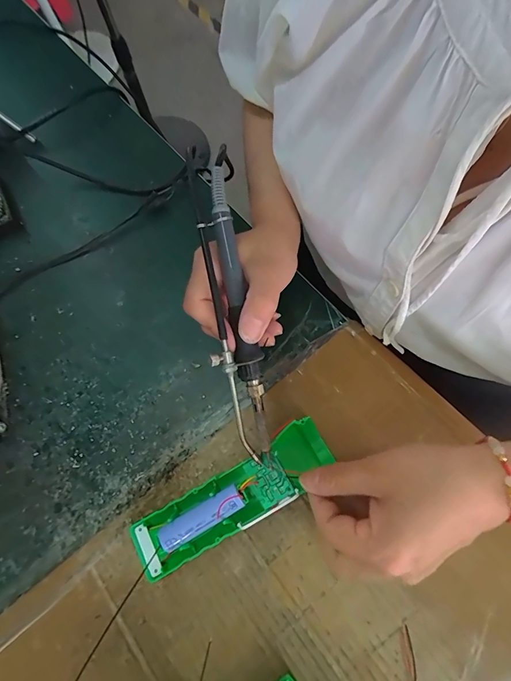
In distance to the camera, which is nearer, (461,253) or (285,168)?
(461,253)

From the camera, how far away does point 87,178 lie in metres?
0.37

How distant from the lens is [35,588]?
0.27 meters

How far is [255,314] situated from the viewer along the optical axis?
9.24 inches

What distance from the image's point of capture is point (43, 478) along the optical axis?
0.30m

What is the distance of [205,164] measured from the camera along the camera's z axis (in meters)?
1.15

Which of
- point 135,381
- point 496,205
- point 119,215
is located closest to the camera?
point 496,205

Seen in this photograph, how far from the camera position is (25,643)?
255 mm

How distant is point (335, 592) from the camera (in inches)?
10.28

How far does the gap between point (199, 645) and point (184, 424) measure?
15.6cm

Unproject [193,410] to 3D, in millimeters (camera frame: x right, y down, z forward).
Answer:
(-56, 62, 317)

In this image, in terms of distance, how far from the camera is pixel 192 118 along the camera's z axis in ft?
3.59

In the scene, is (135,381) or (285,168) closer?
(285,168)

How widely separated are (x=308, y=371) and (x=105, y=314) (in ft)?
0.66

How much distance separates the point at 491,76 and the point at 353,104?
70mm

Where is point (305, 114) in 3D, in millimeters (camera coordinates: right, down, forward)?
(32, -145, 229)

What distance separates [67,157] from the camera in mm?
428

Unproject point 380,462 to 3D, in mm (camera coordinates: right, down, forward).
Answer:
(78, 76, 223)

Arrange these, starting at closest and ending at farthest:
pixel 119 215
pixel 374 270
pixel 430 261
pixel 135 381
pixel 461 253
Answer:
pixel 461 253, pixel 430 261, pixel 374 270, pixel 135 381, pixel 119 215

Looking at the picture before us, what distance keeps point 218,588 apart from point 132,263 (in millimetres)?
306

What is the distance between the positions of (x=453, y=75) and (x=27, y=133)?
398 mm

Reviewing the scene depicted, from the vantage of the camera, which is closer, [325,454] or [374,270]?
[374,270]

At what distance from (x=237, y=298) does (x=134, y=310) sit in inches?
5.88
